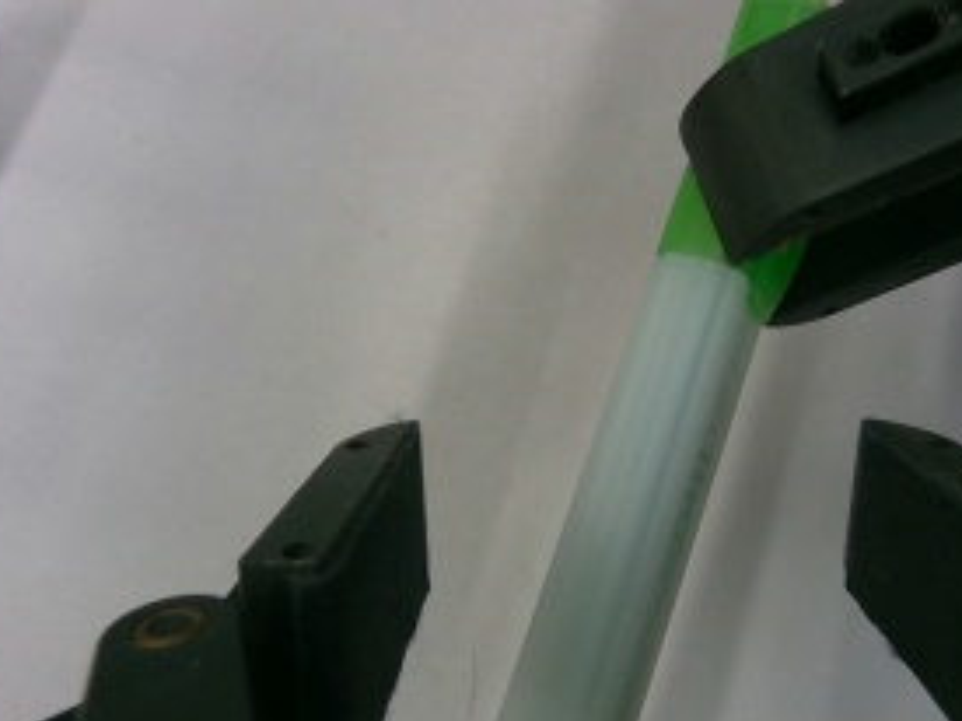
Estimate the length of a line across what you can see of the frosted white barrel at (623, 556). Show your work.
Real size ≈ 1.7 cm
Edges: (561, 536), (681, 576)
Apparent size = √((681 − 561)² + (576 − 536)²) = 126 px
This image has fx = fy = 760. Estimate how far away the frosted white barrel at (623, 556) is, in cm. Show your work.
Distance from the camera = focal length × real size / apparent size = 760 × 1.7 / 126 = 10.3 cm
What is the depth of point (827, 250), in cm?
11.6
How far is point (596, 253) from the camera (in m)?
0.201
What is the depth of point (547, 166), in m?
0.207
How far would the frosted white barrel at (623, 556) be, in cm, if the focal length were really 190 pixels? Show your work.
Distance from the camera = focal length × real size / apparent size = 190 × 1.7 / 126 = 2.6 cm
